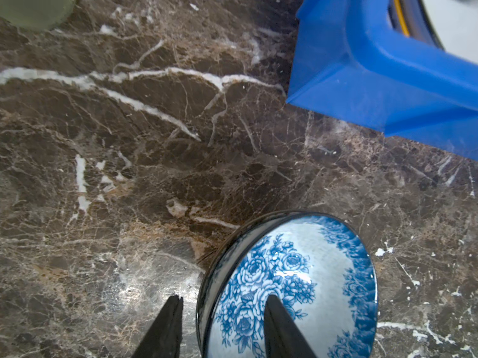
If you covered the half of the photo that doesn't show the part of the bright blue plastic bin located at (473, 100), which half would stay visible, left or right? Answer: Right.
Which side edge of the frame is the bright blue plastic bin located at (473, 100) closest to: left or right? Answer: Right.
